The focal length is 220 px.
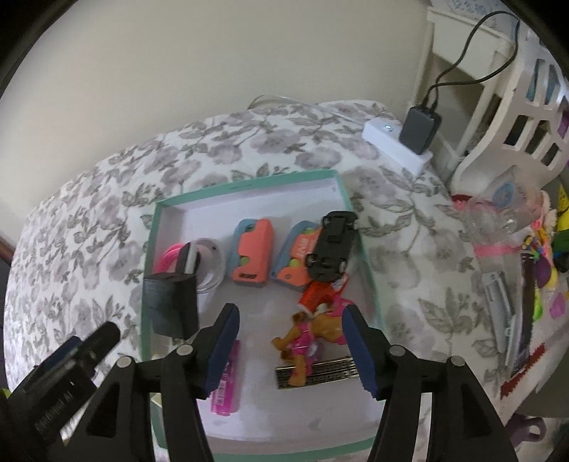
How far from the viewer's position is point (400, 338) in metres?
0.189

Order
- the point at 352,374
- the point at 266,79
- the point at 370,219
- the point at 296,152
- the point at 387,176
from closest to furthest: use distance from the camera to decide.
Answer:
the point at 352,374, the point at 370,219, the point at 387,176, the point at 296,152, the point at 266,79

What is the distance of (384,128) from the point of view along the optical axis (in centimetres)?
28.4

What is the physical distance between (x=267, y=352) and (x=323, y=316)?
6.9cm

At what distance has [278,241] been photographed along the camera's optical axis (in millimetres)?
239

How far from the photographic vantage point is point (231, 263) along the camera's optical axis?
212 mm

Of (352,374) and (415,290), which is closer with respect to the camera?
(352,374)

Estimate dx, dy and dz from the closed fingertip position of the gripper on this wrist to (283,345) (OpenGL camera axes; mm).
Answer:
(-5, -43, -42)

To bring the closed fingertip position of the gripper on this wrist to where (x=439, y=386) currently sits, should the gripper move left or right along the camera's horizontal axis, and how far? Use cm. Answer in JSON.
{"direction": "right", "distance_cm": 5.6}

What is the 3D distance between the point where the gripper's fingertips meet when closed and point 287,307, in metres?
0.082

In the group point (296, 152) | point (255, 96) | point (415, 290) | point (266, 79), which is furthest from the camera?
point (255, 96)

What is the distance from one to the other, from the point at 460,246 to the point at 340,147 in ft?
0.747

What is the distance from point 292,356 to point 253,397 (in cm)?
5.9

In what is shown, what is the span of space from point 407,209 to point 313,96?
326mm

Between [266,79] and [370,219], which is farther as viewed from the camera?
[266,79]

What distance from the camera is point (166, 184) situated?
0.969 feet

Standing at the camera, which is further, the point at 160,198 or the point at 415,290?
the point at 160,198

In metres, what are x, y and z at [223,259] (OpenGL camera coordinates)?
(-0.067, -0.009, -0.218)

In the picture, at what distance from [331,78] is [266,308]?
45.3 centimetres

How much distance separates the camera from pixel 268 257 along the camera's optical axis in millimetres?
217

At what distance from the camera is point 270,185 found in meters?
0.255

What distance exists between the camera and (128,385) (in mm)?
50

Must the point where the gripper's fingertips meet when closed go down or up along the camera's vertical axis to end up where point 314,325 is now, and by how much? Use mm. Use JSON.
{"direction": "down", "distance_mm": 25}

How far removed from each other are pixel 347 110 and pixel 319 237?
1.035 feet

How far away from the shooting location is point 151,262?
0.216m

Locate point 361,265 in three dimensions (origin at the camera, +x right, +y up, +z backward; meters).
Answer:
(0.071, -0.015, -0.205)

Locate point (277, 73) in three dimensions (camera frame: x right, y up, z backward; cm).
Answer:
(-2.1, 35.3, -33.1)
